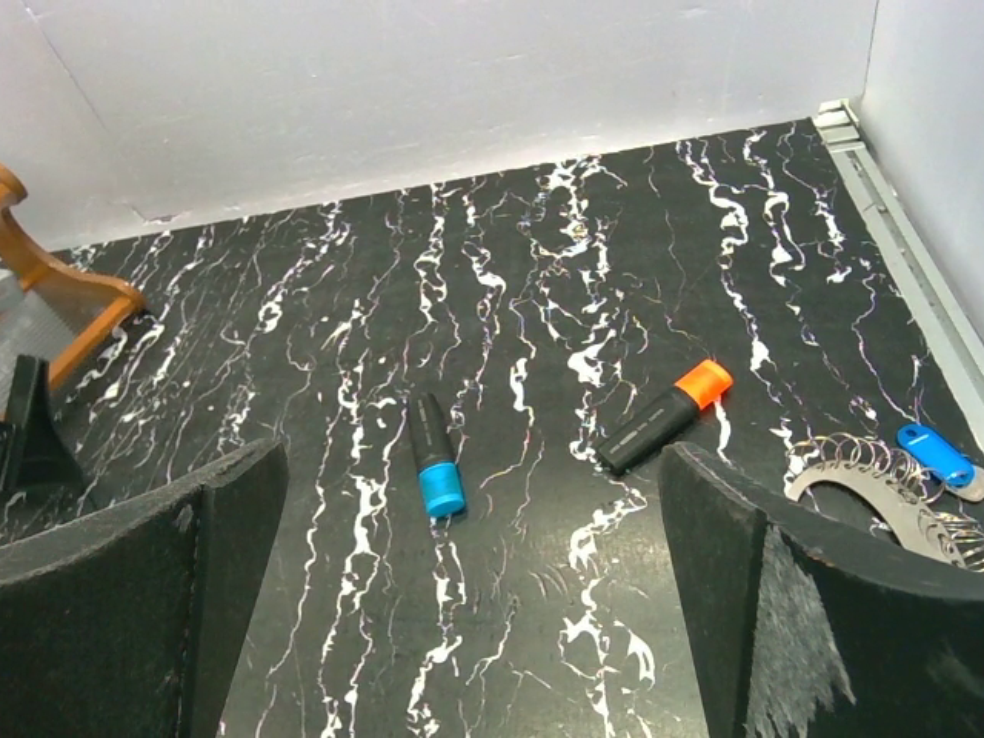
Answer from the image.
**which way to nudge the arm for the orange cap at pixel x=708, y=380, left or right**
Right, no doubt.

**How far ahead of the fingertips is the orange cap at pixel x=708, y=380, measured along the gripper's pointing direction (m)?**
About 0.206 m.

